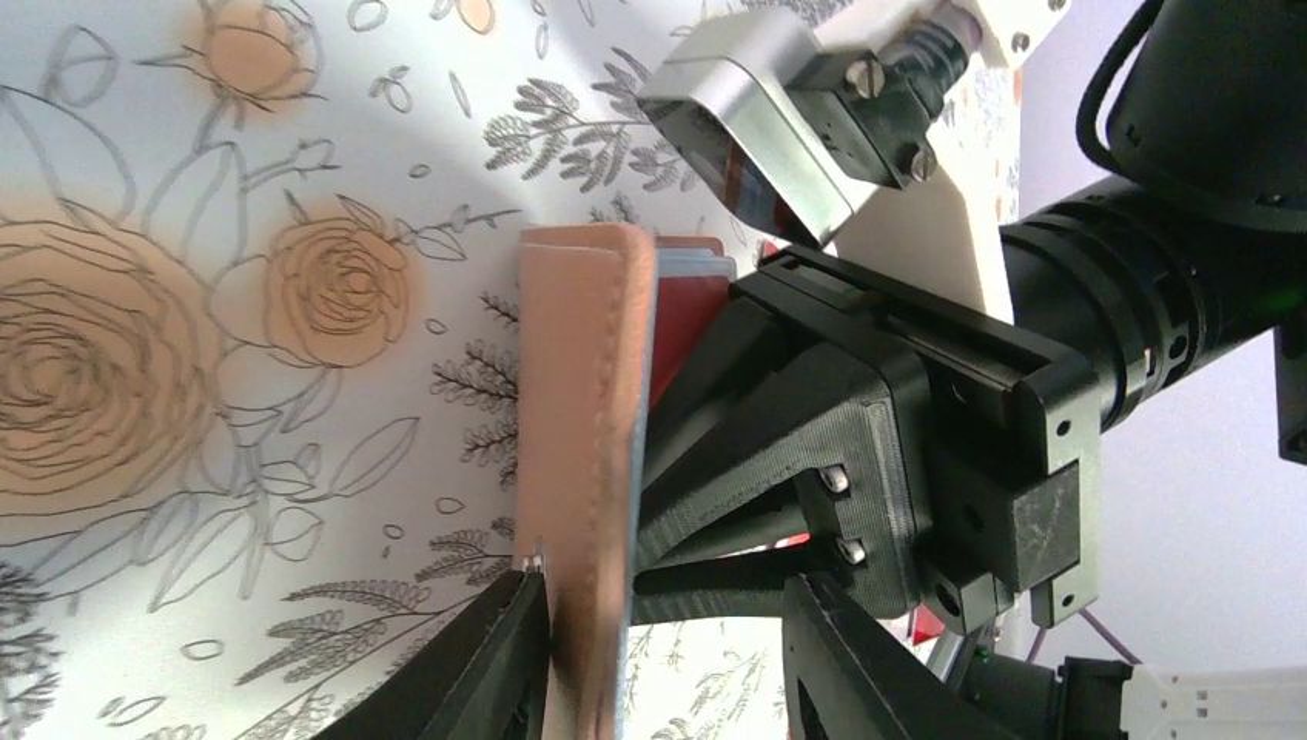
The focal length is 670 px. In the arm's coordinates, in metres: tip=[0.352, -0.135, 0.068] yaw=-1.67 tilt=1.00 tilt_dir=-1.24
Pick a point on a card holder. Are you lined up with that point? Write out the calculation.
Card holder: pixel (611, 330)
Spot straight below the gripper: (414, 531)
Offset right in the image ≈ -0.008 m (measured parallel to the ground, though from here the point appears right of the landing spot)
Offset up in the image ≈ 0.040 m
Image right, in the arm's axes = (cos(yaw), sin(yaw)) = (cos(-1.67), sin(-1.67)) = (-0.099, -0.995)
Image up, in the arm's axes = (-sin(yaw), cos(yaw)) = (0.995, -0.099)
Move = offset right * image right + offset up * image up = -0.008 * (-0.099, -0.995) + 0.040 * (0.995, -0.099) = (0.041, 0.004) m
New position = tip + move = (0.352, -0.135) + (0.041, 0.004) = (0.393, -0.131) m
Length of the move = sqrt(0.041^2 + 0.004^2) = 0.041 m
Lined up (within 0.02 m)? 0.041 >= 0.02, so no
